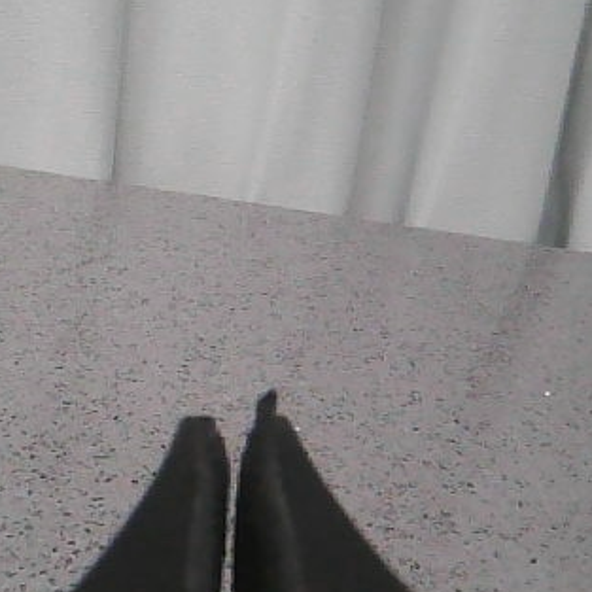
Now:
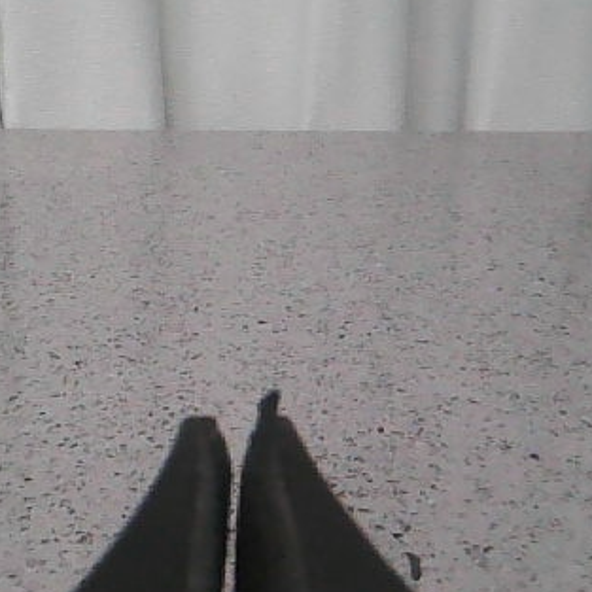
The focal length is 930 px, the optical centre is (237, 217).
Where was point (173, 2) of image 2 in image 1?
[136, 55]
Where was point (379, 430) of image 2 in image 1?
hidden
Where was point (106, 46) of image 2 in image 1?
[64, 91]
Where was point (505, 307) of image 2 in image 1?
[420, 448]
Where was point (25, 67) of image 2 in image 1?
out of view
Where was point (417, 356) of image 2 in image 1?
hidden
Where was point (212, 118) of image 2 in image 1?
[160, 173]
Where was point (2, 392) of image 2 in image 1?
out of view
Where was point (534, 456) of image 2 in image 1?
out of view
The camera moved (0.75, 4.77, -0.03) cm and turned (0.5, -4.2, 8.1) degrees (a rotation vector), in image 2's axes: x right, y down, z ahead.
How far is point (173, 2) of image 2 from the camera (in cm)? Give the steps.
In image 1: (136, 55)
Lens distortion: small
Corrected for the turn = (136, 55) rotated by (-0.5, 4.2, -8.1) degrees = (183, 75)
Disparity in y = 75 - 2 = 73 px
Pixels from centre = 75 - 217 = -142 px
Depth = (focal length * move down - pixels from centre * move ahead) / disparity = (930 * 4.77 - (-142) * (-0.03)) / 73 = (4436.1 - 4.26) / 73 = 4431.84 / 73 = 60.7 cm
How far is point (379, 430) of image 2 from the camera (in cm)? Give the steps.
In image 1: hidden, so can't triangulate
Estimated depth ~ 29.2 cm
